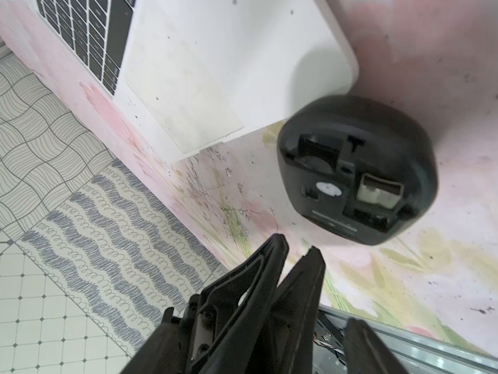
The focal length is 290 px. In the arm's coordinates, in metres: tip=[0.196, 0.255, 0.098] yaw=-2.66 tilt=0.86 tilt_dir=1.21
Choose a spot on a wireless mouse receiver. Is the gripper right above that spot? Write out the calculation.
Wireless mouse receiver: pixel (380, 189)
Where the gripper would land: (352, 212)
Offset right in the image ~ 0.004 m
Offset up in the image ~ 0.023 m
Image right, in the arm's axes = (cos(yaw), sin(yaw)) = (cos(-2.66), sin(-2.66)) = (-0.886, -0.463)
Image up, in the arm's axes = (-sin(yaw), cos(yaw)) = (0.463, -0.886)
Move = offset right * image right + offset up * image up = 0.004 * (-0.886, -0.463) + 0.023 * (0.463, -0.886) = (0.007, -0.022) m
New position = tip + move = (0.196, 0.255) + (0.007, -0.022) = (0.203, 0.233) m
Distance to move = sqrt(0.007**2 + (-0.022)**2) = 0.023 m
Lined up (within 0.02 m)? 0.023 >= 0.02, so no
